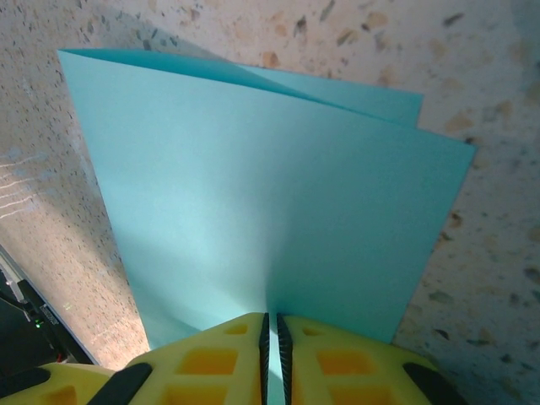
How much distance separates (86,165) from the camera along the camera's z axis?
14.3cm

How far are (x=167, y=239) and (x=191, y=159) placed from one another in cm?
3.9

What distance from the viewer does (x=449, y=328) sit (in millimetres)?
60

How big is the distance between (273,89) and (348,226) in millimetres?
30

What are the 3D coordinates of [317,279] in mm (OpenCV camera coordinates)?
(11, 17, 77)

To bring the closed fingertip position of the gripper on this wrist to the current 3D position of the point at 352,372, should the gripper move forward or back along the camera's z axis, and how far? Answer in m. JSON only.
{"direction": "back", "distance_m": 0.025}

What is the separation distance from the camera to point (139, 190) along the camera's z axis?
11.0 cm

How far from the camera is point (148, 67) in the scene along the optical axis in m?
0.081

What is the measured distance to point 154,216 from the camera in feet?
0.367

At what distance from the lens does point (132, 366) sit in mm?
62

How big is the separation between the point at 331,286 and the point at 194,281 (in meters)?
0.057

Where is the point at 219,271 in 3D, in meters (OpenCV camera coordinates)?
(-0.016, 0.020, 0.101)

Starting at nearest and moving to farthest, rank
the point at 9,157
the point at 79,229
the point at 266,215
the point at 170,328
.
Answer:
the point at 266,215 < the point at 170,328 < the point at 79,229 < the point at 9,157

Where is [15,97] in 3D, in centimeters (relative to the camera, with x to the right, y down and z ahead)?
(-13.3, -5.7, 17.0)

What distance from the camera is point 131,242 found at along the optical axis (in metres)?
0.134

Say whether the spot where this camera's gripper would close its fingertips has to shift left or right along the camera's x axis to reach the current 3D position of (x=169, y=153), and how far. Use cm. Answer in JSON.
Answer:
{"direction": "left", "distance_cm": 2.9}

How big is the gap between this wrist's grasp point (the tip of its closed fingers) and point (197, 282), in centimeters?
3.5

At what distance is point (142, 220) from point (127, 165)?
0.072 ft

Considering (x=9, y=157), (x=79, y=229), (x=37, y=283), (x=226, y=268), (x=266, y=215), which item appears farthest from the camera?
(x=37, y=283)

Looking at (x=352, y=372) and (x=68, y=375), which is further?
(x=68, y=375)

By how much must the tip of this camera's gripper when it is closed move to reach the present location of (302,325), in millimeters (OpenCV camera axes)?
(6, -6, -14)

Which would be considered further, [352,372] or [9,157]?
[9,157]

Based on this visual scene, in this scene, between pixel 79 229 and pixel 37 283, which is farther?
pixel 37 283

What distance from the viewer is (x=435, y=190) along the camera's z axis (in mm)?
52

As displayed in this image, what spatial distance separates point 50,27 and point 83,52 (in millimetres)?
36

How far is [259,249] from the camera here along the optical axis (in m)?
0.085

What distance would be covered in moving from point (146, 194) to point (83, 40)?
2.06 inches
